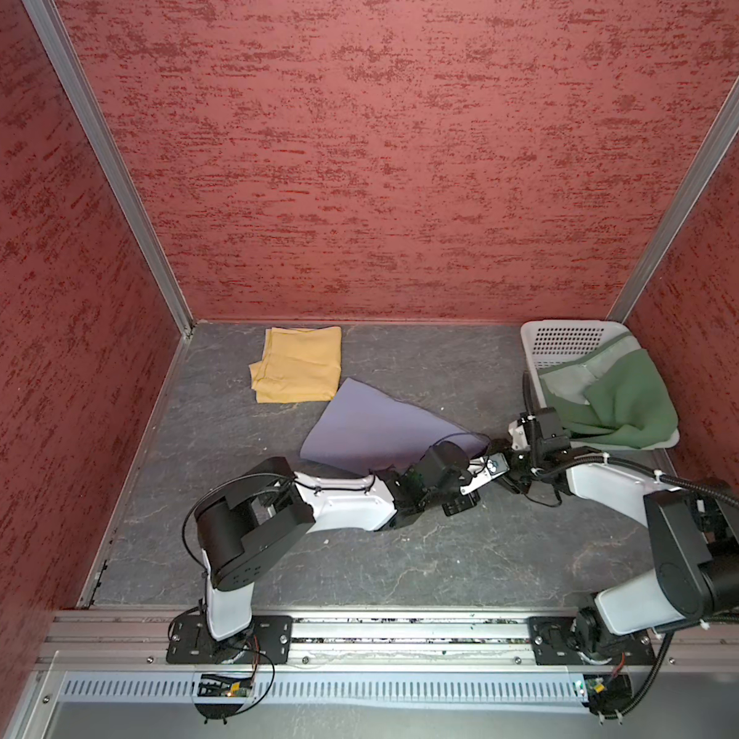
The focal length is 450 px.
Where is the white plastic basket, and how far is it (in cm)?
(544, 343), 114.4 cm
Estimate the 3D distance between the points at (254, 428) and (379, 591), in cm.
45.2
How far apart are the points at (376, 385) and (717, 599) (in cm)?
77.5
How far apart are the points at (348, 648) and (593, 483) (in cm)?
48.6
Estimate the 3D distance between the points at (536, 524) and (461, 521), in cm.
15.0
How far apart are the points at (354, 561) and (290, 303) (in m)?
0.700
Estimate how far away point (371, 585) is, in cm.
81.5
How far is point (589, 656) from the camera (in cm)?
72.4
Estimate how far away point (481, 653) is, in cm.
74.7
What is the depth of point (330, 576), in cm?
82.2
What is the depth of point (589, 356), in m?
1.155
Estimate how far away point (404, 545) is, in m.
0.859
